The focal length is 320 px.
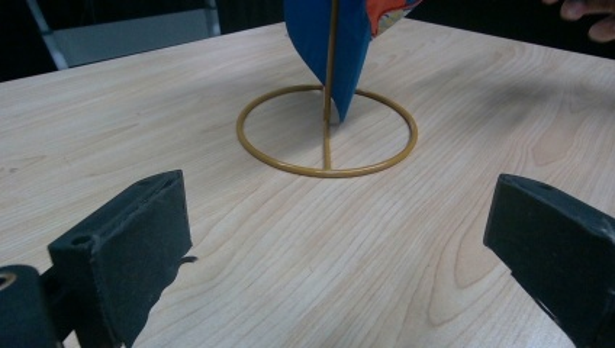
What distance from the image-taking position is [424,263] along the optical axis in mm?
170

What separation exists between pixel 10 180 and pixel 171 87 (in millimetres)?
173

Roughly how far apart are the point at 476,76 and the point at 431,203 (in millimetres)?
267

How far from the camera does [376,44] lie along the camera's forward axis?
49.2 cm

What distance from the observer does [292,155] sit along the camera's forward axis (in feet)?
0.810

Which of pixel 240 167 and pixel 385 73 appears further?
pixel 385 73

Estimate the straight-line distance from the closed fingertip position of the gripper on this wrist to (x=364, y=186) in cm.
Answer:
11.1

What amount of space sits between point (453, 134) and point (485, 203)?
90mm

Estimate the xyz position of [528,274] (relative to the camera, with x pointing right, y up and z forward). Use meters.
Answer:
(0.050, -0.023, 0.070)

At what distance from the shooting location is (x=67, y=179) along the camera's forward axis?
22.3cm

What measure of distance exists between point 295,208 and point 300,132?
0.306 ft

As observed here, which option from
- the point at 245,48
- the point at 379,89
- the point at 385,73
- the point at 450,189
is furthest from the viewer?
the point at 245,48

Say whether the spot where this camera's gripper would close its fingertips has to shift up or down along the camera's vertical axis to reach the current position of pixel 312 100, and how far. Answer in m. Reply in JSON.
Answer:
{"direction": "up", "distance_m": 0.084}

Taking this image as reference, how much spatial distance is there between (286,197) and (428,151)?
0.126m

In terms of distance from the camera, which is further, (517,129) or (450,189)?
(517,129)

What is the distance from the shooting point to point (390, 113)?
307mm

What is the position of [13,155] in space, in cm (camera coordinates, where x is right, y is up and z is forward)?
(-23.0, 1.5, 24.5)

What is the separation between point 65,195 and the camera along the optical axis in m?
0.210

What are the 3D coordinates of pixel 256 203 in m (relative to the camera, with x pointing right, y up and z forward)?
(-0.034, -0.019, 0.205)

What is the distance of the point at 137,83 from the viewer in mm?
359

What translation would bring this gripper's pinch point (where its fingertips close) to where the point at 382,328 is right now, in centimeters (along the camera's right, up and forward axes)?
(2.4, -6.2, 2.8)

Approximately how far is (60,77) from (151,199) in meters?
0.407

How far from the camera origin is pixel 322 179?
0.226 metres

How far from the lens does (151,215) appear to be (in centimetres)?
7.3

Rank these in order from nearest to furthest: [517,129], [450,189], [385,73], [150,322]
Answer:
[150,322] < [450,189] < [517,129] < [385,73]

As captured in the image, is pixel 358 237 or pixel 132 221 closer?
pixel 132 221

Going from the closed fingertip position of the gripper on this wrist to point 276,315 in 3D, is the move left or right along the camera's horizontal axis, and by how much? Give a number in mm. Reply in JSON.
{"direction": "left", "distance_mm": 24}
